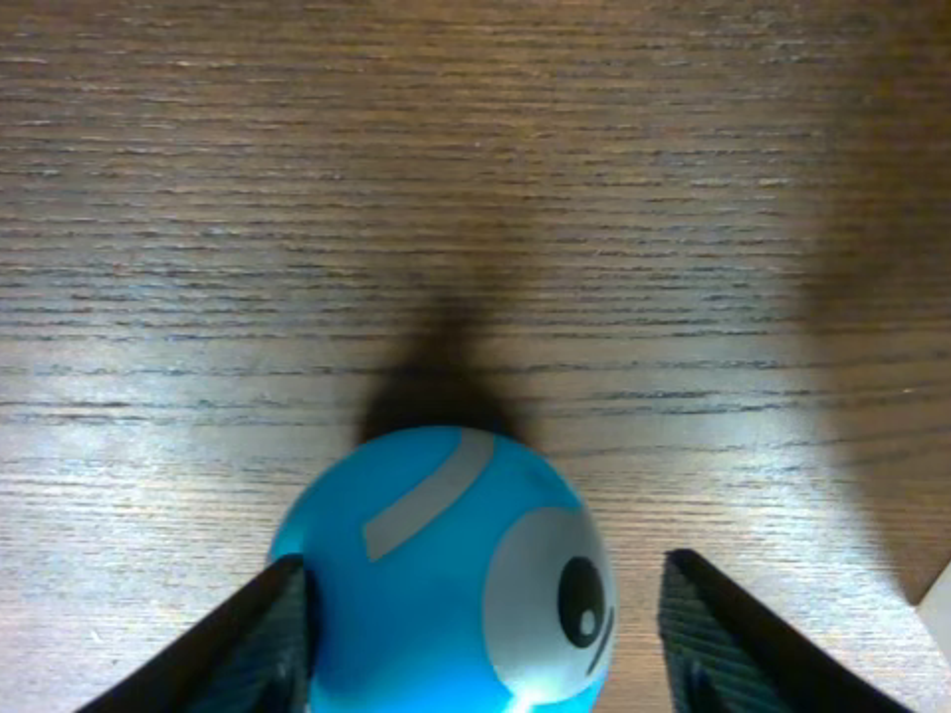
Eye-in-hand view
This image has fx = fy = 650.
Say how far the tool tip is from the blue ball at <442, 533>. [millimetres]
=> 11 mm
